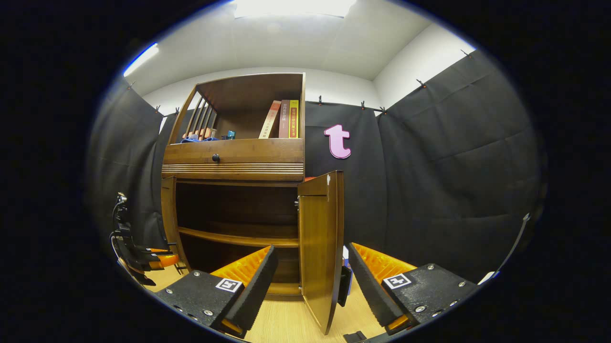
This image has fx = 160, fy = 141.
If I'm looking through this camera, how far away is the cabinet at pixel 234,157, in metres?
0.447 metres from the camera.

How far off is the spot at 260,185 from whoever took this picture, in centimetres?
It's 44.9 centimetres away.

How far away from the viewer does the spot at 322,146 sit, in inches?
I'd estimate 41.5 inches.

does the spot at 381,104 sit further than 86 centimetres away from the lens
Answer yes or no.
yes

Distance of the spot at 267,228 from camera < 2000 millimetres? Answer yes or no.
yes

